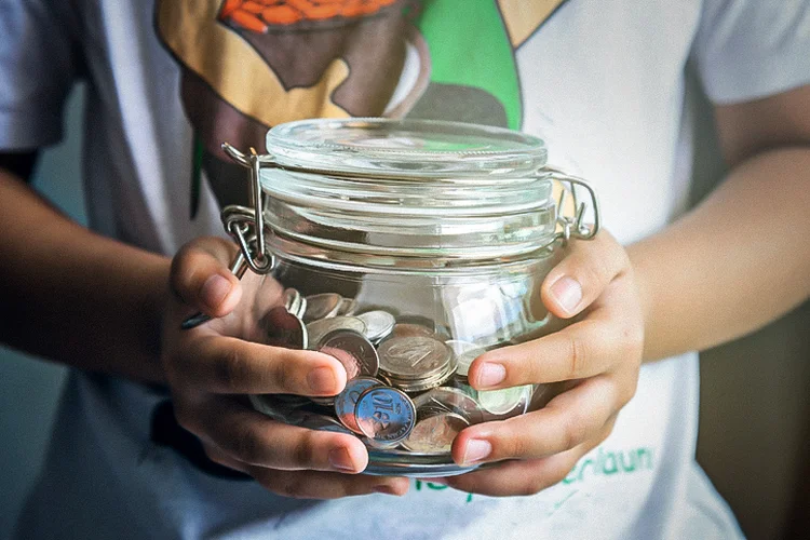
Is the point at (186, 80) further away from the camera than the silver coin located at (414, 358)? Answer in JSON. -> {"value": true}
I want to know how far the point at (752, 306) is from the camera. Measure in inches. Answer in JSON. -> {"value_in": 16.5}
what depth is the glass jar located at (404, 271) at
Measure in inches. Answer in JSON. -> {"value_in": 12.2}
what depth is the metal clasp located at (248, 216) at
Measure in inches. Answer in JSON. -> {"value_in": 12.8}
